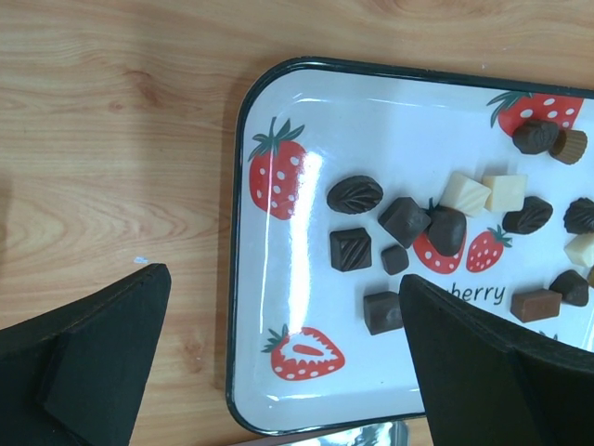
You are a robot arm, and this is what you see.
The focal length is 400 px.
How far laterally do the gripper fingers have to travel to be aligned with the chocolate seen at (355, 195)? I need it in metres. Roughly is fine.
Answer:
That's 0.04 metres to the right.
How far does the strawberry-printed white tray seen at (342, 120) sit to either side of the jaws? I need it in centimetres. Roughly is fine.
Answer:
Roughly 3 centimetres to the right.
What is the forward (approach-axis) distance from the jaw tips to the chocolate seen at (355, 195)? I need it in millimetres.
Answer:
About 103 millimetres.
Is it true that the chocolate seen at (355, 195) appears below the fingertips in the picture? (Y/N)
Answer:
N.
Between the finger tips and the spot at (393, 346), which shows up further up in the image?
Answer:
In the image, the finger tips appear further up.
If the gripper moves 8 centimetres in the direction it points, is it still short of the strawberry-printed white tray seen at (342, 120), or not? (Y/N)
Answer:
Y.
